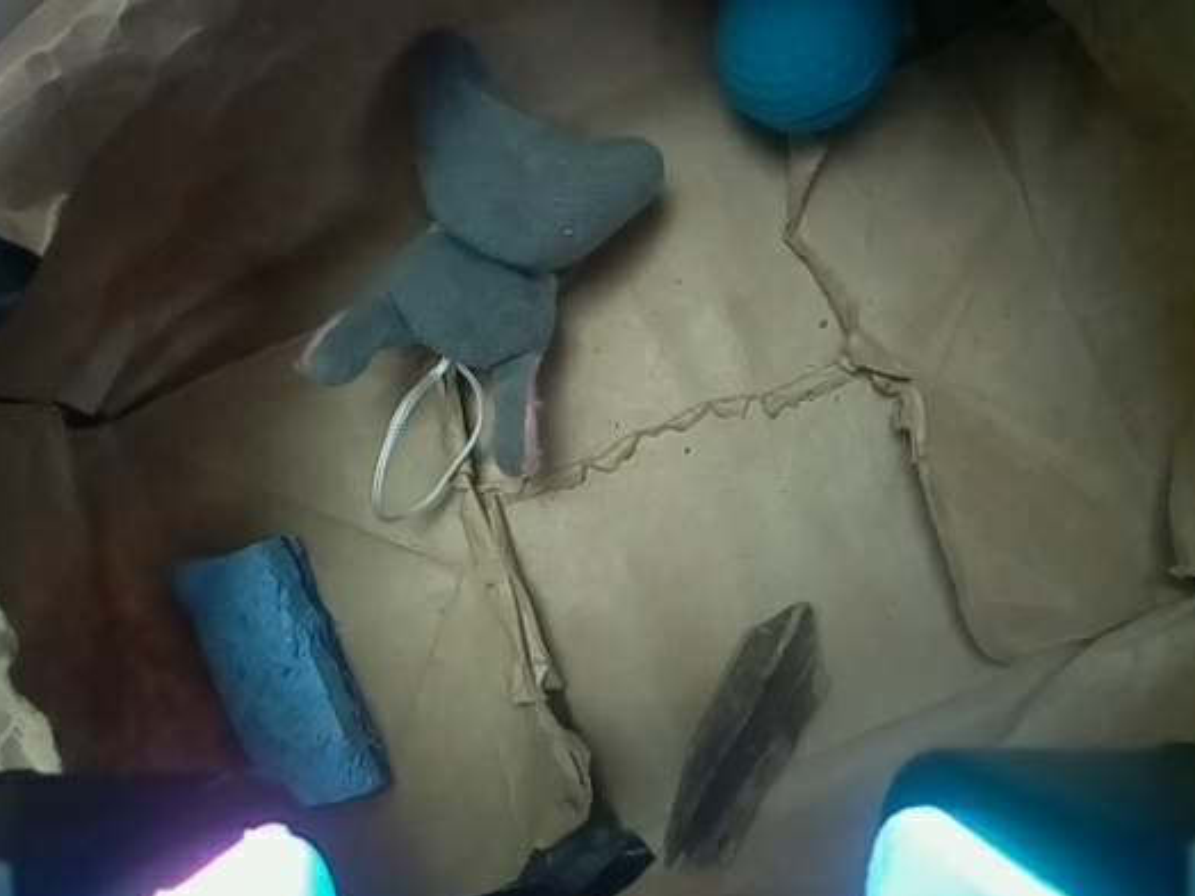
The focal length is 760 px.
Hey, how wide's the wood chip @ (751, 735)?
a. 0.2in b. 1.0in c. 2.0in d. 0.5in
b
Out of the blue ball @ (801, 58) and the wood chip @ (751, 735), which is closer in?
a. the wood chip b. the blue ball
b
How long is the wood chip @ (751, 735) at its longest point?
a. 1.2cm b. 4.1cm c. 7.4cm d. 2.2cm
c
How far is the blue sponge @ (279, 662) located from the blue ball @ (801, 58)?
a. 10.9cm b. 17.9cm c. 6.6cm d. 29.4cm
b
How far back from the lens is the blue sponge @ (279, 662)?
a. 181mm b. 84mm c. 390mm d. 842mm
a
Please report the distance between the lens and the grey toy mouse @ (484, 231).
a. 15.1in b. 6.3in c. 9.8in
b
